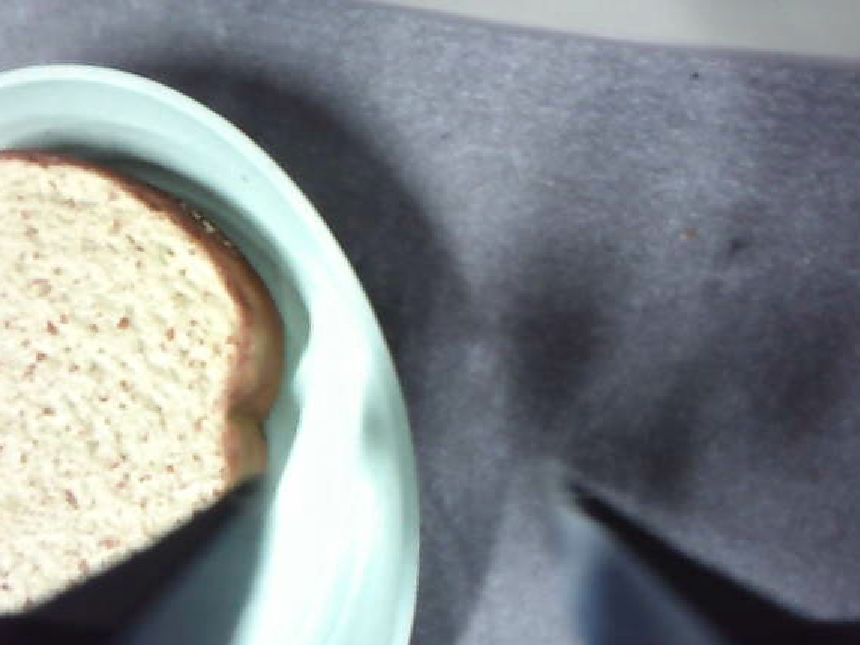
* **TCP to the bread seen at 54,405 along tool axis:** 3.2 cm.
* **the bread seen at 54,405 lateral offset:** Left: 8.5 cm.
